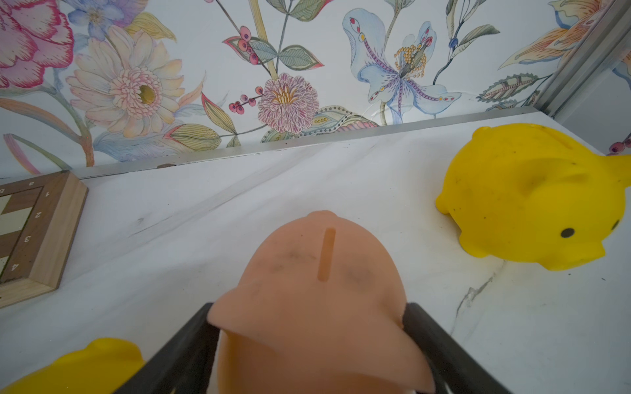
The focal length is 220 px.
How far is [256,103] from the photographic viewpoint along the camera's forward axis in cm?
31.1

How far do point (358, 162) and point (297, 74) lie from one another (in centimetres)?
13.8

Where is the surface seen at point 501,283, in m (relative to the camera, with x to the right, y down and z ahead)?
(0.170, 0.077, 0.199)

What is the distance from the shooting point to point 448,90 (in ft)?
1.187

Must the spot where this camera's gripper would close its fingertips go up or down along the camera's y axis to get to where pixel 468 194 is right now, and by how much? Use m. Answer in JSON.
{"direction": "up", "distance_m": 0.048}

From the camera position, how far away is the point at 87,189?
10.34 inches

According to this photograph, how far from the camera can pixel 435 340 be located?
0.074 meters

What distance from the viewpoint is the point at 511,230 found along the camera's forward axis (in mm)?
155

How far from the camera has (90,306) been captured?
0.618 ft

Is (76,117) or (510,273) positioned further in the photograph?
(76,117)

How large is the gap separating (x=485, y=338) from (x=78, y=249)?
37.6cm

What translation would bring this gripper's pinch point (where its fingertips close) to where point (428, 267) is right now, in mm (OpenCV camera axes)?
(108, 16, 112)

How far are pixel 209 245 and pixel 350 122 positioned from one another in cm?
26.7

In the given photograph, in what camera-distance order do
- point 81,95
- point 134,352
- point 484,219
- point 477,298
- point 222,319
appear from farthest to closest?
point 81,95 → point 477,298 → point 484,219 → point 134,352 → point 222,319

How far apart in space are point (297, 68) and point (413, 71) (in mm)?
176

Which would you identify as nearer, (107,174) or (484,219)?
(484,219)

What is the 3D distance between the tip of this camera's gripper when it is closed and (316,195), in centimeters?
17.0

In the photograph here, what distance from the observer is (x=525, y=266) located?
0.208 metres

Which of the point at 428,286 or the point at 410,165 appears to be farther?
the point at 410,165

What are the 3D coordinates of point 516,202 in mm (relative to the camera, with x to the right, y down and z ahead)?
(140, 6, 151)

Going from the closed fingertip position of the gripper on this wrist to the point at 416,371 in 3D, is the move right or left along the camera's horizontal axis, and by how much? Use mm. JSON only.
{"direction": "right", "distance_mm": 33}

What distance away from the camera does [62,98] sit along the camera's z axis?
10.19 inches

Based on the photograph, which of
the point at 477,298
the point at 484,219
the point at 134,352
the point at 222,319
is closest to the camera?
the point at 222,319

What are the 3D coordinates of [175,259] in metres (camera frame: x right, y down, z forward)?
(-0.132, 0.061, 0.213)

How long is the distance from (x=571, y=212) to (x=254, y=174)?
279mm

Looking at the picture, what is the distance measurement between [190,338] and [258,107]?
0.291 meters

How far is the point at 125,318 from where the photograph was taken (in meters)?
0.183
